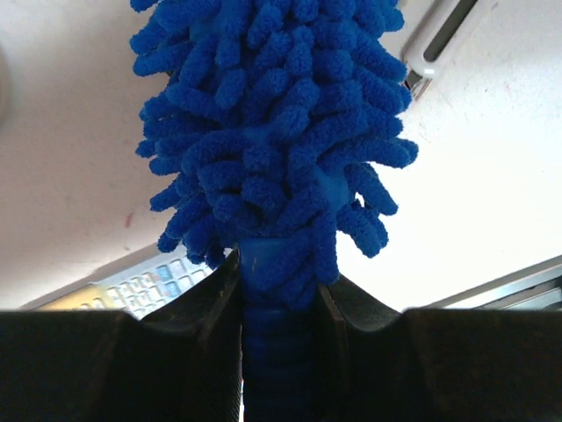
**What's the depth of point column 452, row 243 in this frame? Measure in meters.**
0.254 m.

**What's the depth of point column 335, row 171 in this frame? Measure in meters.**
0.101 m.

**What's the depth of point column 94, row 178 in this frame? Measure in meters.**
0.241 m.

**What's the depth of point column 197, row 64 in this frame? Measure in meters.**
0.103 m.

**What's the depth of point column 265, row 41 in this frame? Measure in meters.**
0.098 m.

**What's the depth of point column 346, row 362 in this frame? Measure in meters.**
0.063 m.

